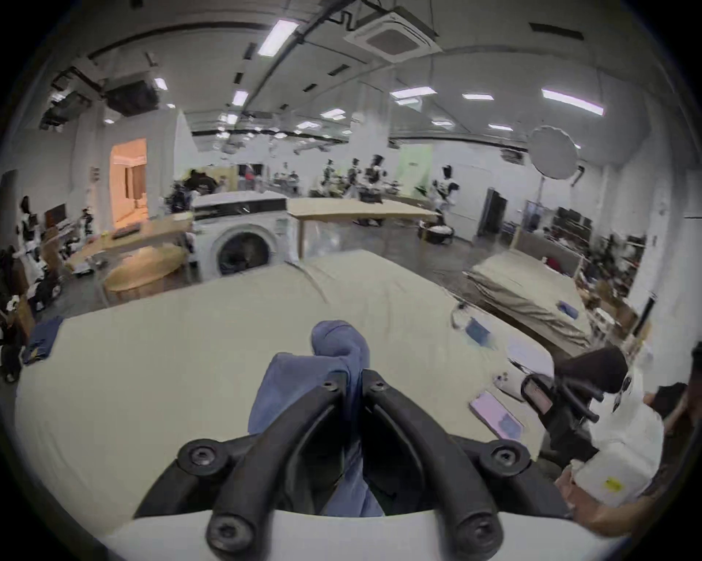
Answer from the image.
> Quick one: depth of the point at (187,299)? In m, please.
0.606 m
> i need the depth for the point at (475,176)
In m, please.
3.642 m
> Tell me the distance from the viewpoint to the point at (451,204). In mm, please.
3385 mm
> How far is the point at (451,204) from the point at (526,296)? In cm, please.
276.5 cm
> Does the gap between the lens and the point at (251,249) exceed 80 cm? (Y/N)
Y
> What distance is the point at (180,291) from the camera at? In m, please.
0.644 m
